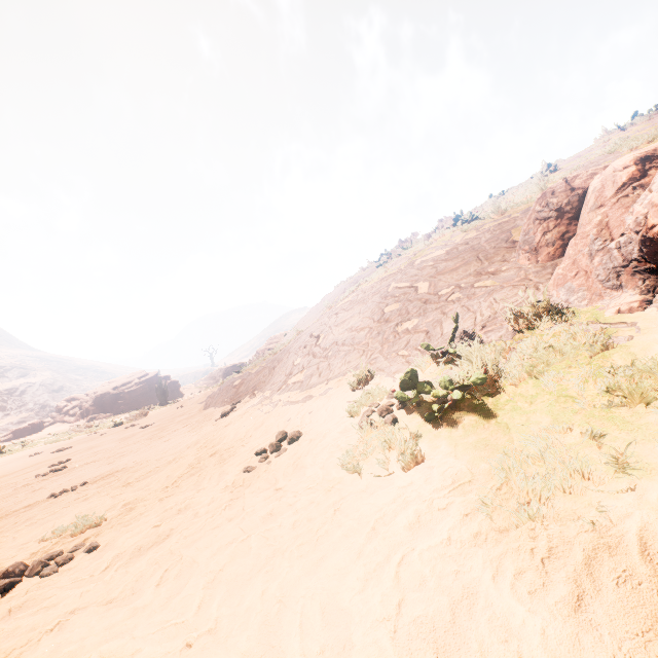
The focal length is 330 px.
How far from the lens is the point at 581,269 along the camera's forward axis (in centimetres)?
411

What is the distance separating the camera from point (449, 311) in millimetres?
5738

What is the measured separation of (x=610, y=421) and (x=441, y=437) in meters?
1.23

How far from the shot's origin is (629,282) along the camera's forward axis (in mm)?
3613

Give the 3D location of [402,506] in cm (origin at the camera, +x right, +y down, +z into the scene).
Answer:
(53, 128, 237)

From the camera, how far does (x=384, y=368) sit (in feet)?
18.1

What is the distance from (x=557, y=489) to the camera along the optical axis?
195 centimetres

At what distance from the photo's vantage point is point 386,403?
415cm

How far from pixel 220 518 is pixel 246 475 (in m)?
0.92

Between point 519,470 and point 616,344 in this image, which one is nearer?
point 519,470

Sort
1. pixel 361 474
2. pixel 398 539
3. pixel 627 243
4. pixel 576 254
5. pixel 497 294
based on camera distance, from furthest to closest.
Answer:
pixel 497 294 > pixel 576 254 > pixel 627 243 > pixel 361 474 > pixel 398 539

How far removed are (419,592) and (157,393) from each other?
115ft

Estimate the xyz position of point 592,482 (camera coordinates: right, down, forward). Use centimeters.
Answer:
(146, 85, 182)

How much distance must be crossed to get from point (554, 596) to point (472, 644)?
0.41 metres

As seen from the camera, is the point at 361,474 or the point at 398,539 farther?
the point at 361,474

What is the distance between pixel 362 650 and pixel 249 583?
1.00 metres

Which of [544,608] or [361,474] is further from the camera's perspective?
[361,474]

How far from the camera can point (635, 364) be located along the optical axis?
106 inches

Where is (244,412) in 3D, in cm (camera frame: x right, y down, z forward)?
(-205, 203, 795)

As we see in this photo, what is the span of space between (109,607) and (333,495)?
5.72ft

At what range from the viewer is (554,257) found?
5168 mm

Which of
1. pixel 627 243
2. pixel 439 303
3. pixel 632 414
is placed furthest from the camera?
pixel 439 303

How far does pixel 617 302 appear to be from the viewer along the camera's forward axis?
355 centimetres
